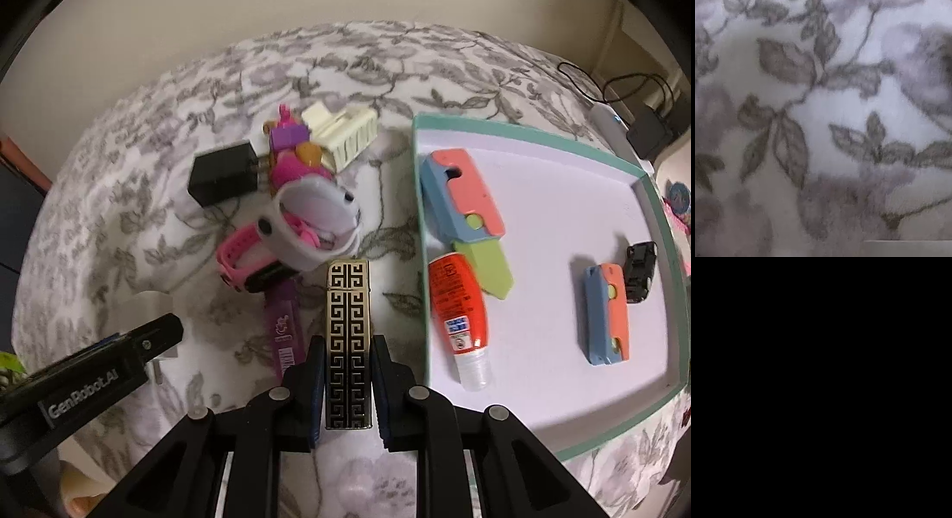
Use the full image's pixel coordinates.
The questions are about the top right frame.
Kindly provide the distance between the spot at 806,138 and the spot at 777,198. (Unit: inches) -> The distance from the spot at 806,138 to the spot at 777,198 is 1.4 inches.
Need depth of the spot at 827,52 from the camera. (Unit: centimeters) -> The distance between the lens and the spot at 827,52 is 18.8 centimeters.
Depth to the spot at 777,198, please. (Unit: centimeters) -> The camera sees the spot at 777,198 at a depth of 15.1 centimeters.
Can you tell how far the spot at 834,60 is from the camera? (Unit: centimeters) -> From where the picture was taken, the spot at 834,60 is about 18.5 centimeters away.
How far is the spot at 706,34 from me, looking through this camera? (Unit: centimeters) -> The estimated depth of the spot at 706,34 from the camera is 21.4 centimeters.
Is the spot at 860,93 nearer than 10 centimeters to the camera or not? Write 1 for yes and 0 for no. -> 0
